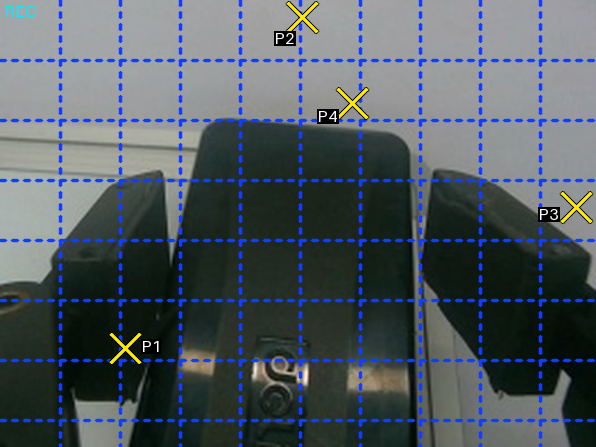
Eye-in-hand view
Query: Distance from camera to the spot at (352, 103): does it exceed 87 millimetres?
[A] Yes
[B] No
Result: [A]
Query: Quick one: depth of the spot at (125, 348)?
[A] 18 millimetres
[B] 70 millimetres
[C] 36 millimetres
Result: [B]
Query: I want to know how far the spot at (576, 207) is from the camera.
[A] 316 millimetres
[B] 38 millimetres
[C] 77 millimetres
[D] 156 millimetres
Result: [D]
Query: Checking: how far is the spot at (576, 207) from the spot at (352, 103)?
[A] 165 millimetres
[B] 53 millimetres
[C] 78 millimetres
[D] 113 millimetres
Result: [C]
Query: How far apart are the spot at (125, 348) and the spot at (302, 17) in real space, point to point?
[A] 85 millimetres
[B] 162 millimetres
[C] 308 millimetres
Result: [B]
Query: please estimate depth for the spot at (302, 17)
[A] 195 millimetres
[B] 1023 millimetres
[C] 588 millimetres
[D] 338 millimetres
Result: [A]
